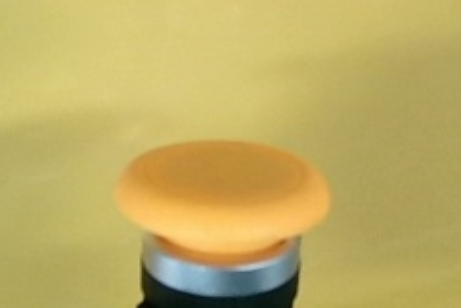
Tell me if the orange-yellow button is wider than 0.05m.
No.
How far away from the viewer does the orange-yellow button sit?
Approximately 0.125m.
